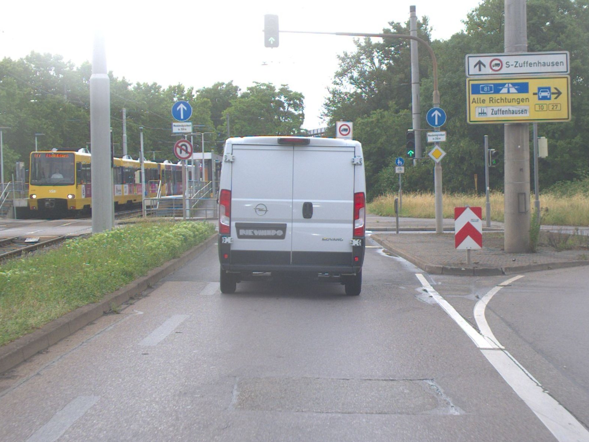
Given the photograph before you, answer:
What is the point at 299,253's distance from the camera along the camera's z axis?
17.0 m

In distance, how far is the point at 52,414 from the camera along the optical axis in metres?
8.52

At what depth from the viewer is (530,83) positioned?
28.1 meters

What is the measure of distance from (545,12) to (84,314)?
205ft

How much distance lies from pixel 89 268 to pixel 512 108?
40.6ft

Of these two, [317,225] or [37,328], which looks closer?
[37,328]

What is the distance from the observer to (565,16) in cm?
7177

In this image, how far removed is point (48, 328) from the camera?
12.1 m

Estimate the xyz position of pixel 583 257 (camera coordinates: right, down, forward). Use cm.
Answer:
(584, 73, 2605)

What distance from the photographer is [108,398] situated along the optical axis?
9.15 m

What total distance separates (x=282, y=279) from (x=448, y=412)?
9330mm

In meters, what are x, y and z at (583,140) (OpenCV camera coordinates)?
(15.51, -4.30, 69.03)

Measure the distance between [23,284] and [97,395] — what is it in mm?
6816

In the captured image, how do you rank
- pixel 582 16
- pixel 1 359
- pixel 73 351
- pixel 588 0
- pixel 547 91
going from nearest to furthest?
pixel 1 359, pixel 73 351, pixel 547 91, pixel 582 16, pixel 588 0

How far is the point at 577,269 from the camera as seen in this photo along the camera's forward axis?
77.9 ft

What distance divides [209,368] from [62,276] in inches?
259

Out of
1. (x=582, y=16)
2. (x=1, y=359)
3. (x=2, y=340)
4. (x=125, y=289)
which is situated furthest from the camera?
(x=582, y=16)

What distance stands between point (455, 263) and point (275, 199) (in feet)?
22.8

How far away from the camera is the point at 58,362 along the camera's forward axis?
1090cm

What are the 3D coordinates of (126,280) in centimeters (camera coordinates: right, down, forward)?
(-223, 78, 1710)

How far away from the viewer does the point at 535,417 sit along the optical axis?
8.43 metres

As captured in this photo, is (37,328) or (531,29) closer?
(37,328)

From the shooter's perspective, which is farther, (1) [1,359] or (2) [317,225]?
(2) [317,225]
